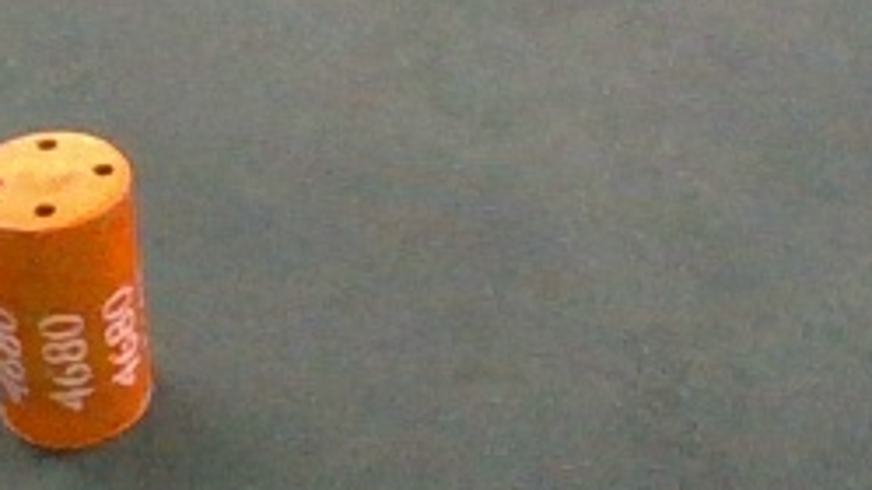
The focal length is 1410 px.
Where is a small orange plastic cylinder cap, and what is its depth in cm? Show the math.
Pixel: (43, 197)
Opposite edges: (40, 133), (76, 450)
Apparent size = √((76 − 40)² + (450 − 133)²) = 319 px
Actual size ≈ 9.0 cm
Distance = focal length × actual size / apparent size = 1410 × 9.0 / 319 = 39.8 cm
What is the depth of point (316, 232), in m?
0.492
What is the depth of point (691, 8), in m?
0.663
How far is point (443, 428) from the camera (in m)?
0.410
